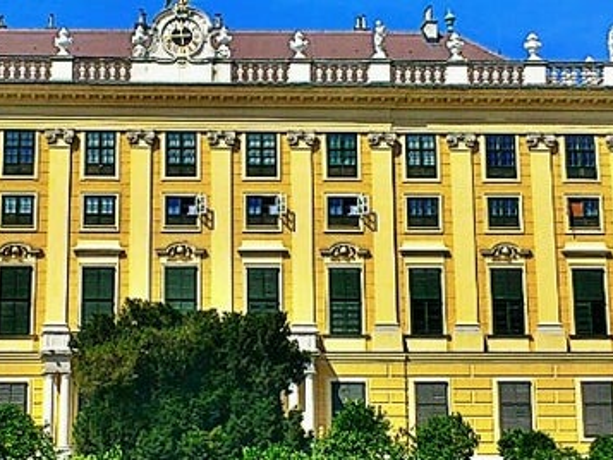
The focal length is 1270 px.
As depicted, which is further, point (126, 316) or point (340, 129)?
point (340, 129)

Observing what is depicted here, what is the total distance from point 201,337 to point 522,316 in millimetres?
14666

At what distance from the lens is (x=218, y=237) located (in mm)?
41839

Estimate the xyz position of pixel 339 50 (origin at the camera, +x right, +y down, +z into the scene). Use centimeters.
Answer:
(120, -665, 4744)

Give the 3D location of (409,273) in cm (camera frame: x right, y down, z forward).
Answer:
(340, 145, 4257)

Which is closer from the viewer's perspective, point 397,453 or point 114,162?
point 397,453

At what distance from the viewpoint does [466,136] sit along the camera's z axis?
43498mm

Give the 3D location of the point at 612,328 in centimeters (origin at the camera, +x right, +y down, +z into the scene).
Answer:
(1006, 326, 4294)

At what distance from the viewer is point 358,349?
137 ft

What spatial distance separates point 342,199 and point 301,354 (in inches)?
343

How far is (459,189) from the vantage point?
43164 mm

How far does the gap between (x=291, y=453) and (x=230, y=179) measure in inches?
569

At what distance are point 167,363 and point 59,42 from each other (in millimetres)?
15381

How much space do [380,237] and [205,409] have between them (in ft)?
42.3

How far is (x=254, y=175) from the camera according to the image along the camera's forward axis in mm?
42585

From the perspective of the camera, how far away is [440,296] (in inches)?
1676

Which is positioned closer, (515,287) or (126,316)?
(126,316)

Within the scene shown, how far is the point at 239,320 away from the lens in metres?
32.9

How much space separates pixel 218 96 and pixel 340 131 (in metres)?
4.29

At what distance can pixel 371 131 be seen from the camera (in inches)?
1699

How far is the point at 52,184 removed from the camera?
41.6 meters
